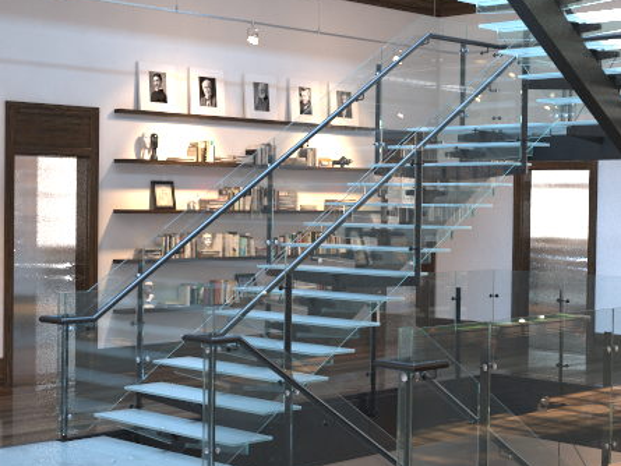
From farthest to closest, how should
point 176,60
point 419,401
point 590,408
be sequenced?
1. point 176,60
2. point 590,408
3. point 419,401

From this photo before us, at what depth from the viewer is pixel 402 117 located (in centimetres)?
1193

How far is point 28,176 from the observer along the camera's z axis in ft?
38.6

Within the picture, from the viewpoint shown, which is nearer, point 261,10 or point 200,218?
point 200,218

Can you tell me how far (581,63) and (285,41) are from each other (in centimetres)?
513

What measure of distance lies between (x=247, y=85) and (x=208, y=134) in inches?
31.0

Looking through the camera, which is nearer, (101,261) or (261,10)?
(101,261)

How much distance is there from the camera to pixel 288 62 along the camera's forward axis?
14.2 metres

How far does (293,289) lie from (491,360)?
1670 millimetres

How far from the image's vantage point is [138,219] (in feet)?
41.2

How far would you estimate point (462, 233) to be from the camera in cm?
1615

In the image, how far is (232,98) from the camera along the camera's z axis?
44.4ft

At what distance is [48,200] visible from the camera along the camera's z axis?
11942 millimetres

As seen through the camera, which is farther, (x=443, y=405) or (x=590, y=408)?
(x=590, y=408)

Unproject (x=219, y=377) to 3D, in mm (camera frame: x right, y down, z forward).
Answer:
(-588, 934, 7986)

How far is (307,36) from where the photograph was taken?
1443 cm

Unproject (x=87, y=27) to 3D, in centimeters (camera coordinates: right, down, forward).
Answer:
(-219, -202, 1199)

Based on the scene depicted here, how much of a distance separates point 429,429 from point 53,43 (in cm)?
632

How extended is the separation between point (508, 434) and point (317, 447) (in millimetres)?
1601

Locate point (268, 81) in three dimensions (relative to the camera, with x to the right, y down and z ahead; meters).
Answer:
(-0.47, -1.70, 13.91)

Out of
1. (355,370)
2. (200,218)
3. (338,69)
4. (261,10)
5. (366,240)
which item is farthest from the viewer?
(338,69)

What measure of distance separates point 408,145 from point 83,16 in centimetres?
409

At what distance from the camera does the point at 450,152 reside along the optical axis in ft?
32.6
